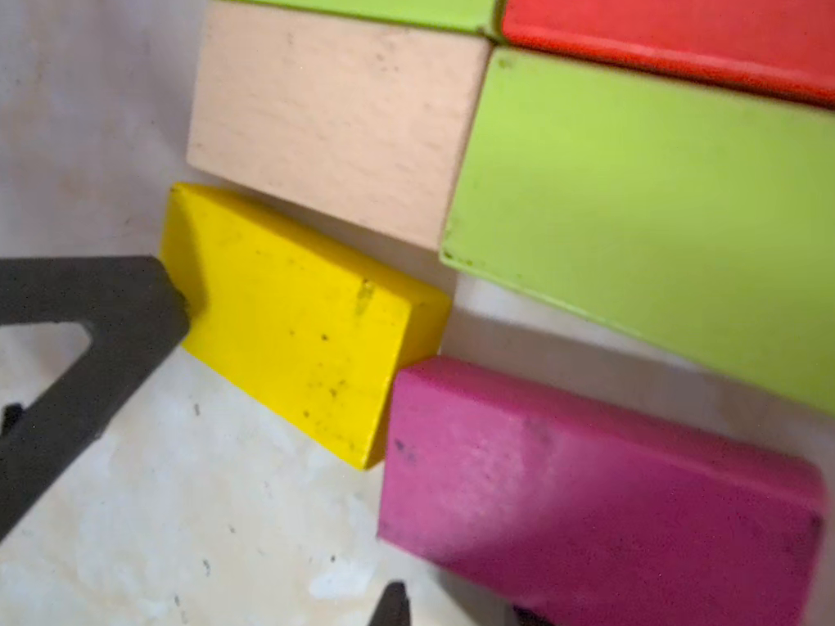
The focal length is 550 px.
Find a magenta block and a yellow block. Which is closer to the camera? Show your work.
Magenta block: at (634, 526), depth ≈ 7.3 cm
Yellow block: at (312, 322), depth ≈ 9.6 cm
Compare the depths: 7.3 < 9.6
Closer to the camera: magenta block
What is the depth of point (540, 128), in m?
0.075
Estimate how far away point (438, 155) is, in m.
0.083
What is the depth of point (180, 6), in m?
0.126
